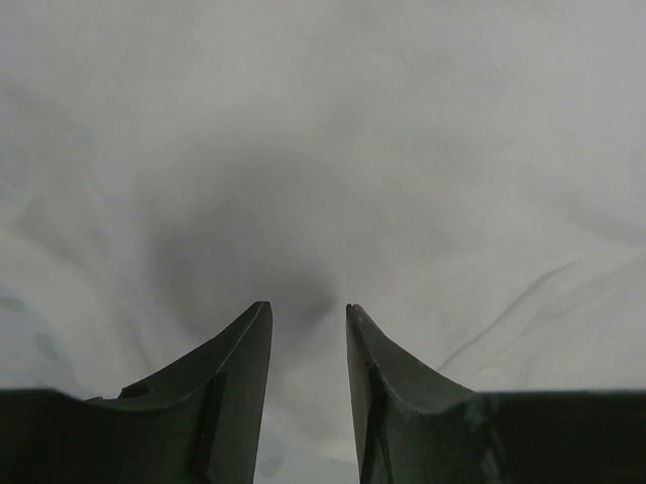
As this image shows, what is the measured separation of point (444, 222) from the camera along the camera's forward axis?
156mm

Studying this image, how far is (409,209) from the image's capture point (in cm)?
15.3

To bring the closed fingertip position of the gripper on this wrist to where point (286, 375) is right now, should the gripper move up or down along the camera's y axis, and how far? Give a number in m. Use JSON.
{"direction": "down", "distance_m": 0.035}

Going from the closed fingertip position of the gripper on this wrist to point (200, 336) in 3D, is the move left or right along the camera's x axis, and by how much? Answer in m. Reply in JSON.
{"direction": "left", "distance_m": 0.047}

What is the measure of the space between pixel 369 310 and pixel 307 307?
0.088 ft

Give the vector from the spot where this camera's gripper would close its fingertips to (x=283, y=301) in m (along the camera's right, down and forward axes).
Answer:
(-0.011, -0.001, 0.015)

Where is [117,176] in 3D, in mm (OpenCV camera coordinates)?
(-75, -24, 138)

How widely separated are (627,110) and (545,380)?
0.13 metres

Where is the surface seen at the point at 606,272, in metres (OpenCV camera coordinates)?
(0.123, 0.012, 0.173)

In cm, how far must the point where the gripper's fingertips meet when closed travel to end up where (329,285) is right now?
1.8

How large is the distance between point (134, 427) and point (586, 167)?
17.2cm

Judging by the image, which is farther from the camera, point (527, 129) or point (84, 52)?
point (527, 129)

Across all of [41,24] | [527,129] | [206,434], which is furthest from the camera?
[527,129]

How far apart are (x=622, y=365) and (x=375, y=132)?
0.17m

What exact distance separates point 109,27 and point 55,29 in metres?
0.02

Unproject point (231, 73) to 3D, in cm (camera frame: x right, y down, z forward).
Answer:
(-3.2, -5.7, 12.9)

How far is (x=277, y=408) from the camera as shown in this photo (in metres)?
0.19

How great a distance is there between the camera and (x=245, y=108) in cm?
13.4

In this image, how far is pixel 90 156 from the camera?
13.5 centimetres

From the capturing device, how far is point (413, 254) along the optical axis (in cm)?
16.1

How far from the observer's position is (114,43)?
12.3 centimetres

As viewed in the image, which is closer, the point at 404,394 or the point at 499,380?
the point at 404,394

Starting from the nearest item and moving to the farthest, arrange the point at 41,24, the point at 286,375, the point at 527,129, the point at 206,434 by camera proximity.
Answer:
the point at 206,434 < the point at 41,24 < the point at 527,129 < the point at 286,375

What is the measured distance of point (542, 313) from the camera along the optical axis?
0.583 ft

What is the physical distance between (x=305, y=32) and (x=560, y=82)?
92mm

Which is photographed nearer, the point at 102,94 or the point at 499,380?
the point at 102,94

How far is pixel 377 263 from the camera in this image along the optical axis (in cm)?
16.1
